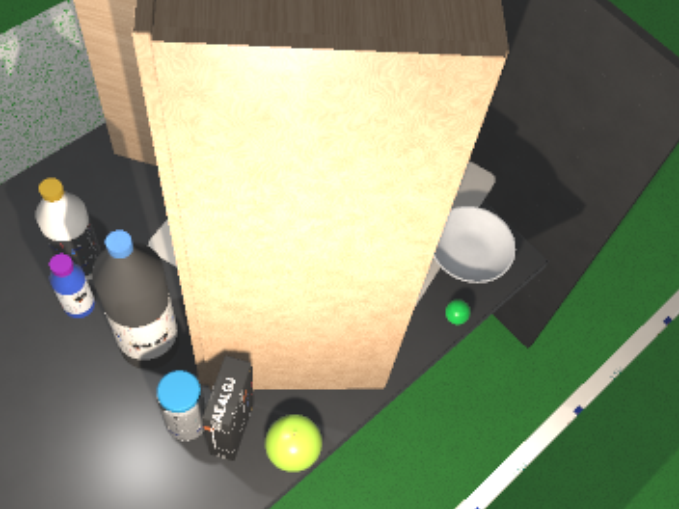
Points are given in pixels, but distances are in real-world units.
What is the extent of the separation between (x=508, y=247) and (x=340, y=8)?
0.819 meters

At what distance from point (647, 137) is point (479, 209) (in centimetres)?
33.1

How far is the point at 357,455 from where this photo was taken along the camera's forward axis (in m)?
2.059

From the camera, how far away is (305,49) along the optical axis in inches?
25.18

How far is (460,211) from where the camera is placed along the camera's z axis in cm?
143.0

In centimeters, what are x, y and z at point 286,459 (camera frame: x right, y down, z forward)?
(-7.3, 28.4, 117.5)

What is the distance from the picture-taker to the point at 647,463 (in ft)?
6.900

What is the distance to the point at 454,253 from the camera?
1.420 metres

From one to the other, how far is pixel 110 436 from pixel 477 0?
0.845m

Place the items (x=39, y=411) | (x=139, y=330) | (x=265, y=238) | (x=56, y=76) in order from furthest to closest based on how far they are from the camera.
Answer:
(x=56, y=76) > (x=39, y=411) > (x=139, y=330) > (x=265, y=238)

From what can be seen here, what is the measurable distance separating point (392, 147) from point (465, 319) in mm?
638

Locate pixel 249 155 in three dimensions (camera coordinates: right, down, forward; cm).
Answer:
(-7.8, -8.6, 75.5)

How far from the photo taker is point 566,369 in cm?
221.1

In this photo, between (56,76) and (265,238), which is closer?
(265,238)

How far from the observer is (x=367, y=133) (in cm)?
73.2

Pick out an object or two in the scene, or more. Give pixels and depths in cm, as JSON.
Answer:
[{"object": "bowl", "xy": [475, 245], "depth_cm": 143.1}, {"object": "bottle", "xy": [135, 301], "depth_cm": 108.7}]

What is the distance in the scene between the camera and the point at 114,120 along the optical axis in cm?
137.6
